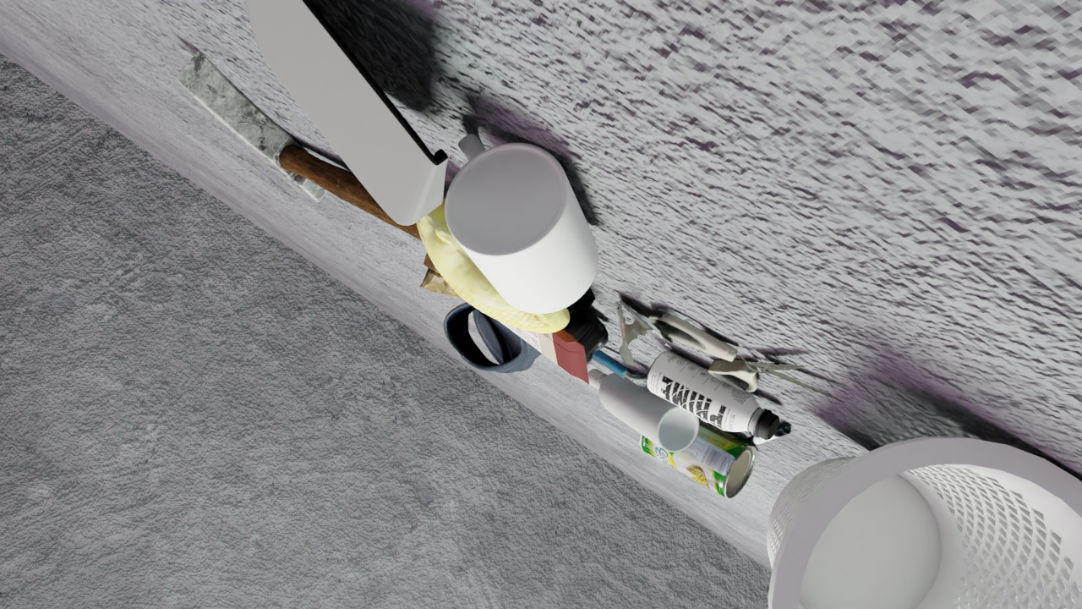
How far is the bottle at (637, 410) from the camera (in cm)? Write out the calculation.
Endpoints: (588, 377), (696, 436)
True size ~ 14.2 cm
Apparent size = sqrt((696 - 588)**2 + (436 - 377)**2) = 123 px
Focal length ~ 780 px
Depth = focal length * true size / apparent size = 780 * 14.2 / 123 = 90.0 cm
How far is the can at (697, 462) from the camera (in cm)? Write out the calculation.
Endpoints: (641, 436), (743, 487)
True size ~ 13.2 cm
Apparent size = sqrt((743 - 641)**2 + (487 - 436)**2) = 114 px
Depth = focal length * true size / apparent size = 780 * 13.2 / 114 = 90.3 cm
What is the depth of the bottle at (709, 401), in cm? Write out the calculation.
Endpoints: (651, 364), (783, 435)
True size ~ 12.9 cm
Apparent size = sqrt((783 - 651)**2 + (435 - 364)**2) = 150 px
Depth = focal length * true size / apparent size = 780 * 12.9 / 150 = 67.1 cm
